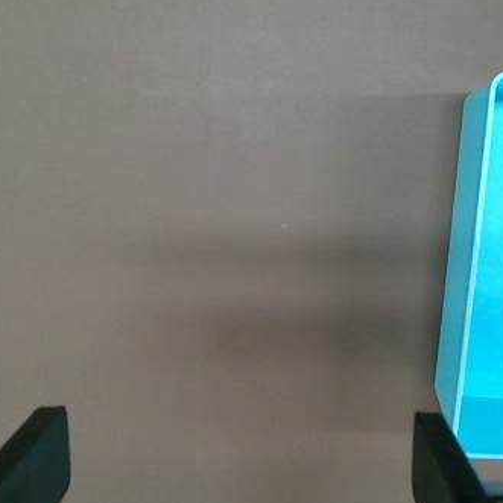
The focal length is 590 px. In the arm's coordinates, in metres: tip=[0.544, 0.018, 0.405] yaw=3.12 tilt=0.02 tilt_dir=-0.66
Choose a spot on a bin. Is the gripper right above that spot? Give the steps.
Bin: at (464, 254)
Going straight down, the gripper lands at: (277, 231)
Offset right in the image ~ 0.158 m
Offset up in the image ~ -0.012 m
Image right, in the arm's axes = (cos(yaw), sin(yaw)) = (cos(3.12), sin(3.12)) = (-1.000, 0.022)
Image up, in the arm's axes = (-sin(yaw), cos(yaw)) = (-0.022, -1.000)
Move = offset right * image right + offset up * image up = 0.158 * (-1.000, 0.022) + (-0.012) * (-0.022, -1.000) = (-0.158, 0.015) m
Goal = tip + move = (0.544, 0.018) + (-0.158, 0.015) = (0.386, 0.033) m
Distance to move = sqrt((-0.158)**2 + 0.015**2) = 0.159 m
Lined up (within 0.02 m)? 0.159 >= 0.02, so no
